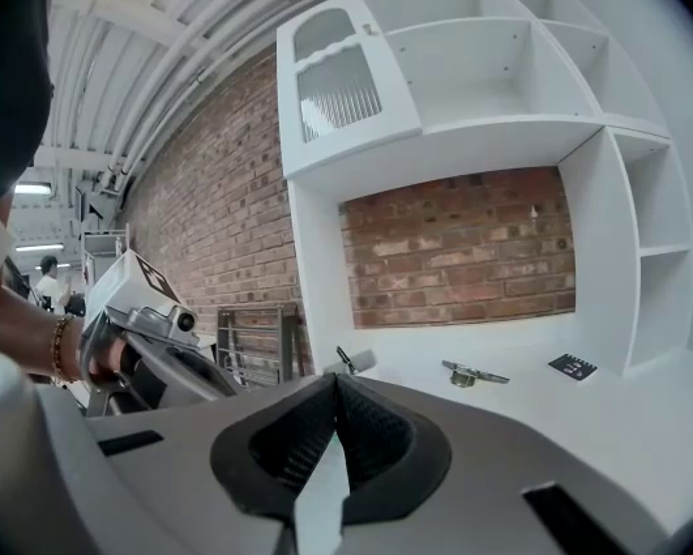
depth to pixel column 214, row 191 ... 97.6 centimeters
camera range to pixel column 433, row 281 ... 61.0 centimeters
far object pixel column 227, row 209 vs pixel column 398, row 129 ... pixel column 227, row 209
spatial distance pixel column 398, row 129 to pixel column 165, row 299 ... 41.9 centimeters
